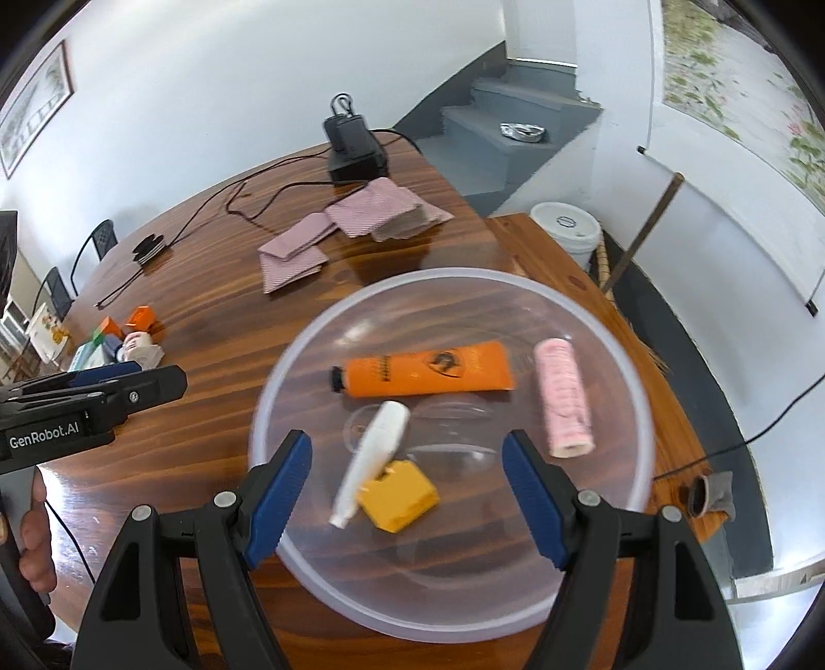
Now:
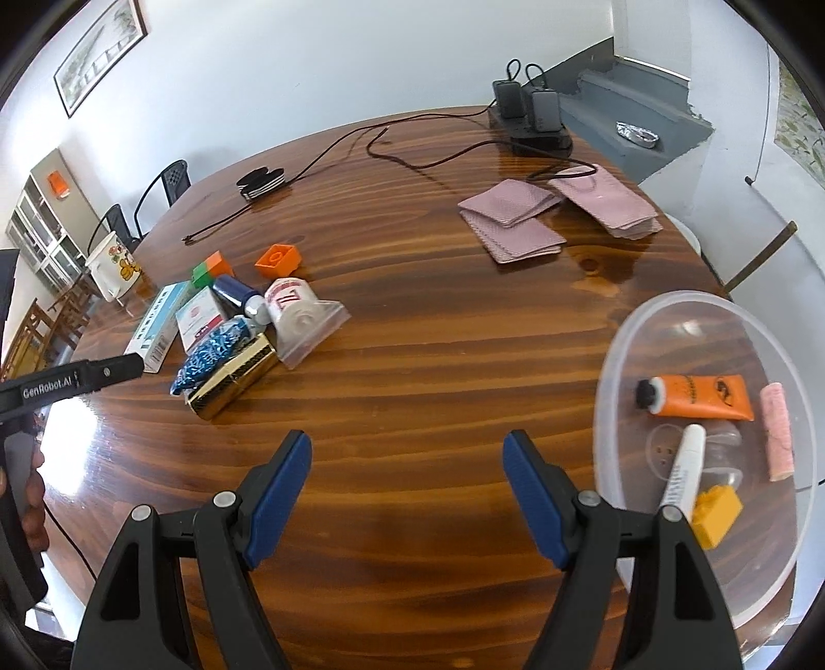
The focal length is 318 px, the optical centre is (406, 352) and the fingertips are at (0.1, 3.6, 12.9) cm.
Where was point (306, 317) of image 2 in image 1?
[141, 358]
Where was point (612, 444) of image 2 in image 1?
[262, 434]
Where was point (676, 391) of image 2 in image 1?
[362, 372]
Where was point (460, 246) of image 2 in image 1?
[250, 285]
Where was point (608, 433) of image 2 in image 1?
[260, 425]
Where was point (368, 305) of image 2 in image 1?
[182, 343]
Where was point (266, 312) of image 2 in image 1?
[123, 358]
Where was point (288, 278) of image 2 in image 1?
[137, 332]
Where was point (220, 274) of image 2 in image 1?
[107, 334]
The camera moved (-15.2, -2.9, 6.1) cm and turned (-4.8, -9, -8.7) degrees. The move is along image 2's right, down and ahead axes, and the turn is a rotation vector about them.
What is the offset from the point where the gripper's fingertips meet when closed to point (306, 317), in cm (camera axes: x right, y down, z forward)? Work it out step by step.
In image 1: (141, 358)
Lens distortion: too large to triangulate
Depth ≈ 20.8 cm
Right of the camera ≈ -6.8 cm
Down from the camera ≈ -2.4 cm
From the fingertips = (right, down, depth) - fingertips = (-6.8, -2.4, 20.8) - (0.1, 3.6, 12.9) = (-6.9, -6.0, 7.9) cm
Is that point where the fingertips would close? no
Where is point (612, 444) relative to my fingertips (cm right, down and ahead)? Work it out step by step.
In image 1: (262, 434)
Lens distortion: too large to triangulate
Depth ≈ 12.0 cm
Right of the camera ≈ 9.6 cm
Down from the camera ≈ 4.2 cm
From the fingertips = (right, down, depth) - fingertips = (9.6, 4.2, 12.0) - (0.1, 3.6, 12.9) = (9.5, 0.6, -0.9) cm
Is that point where the fingertips would close? no
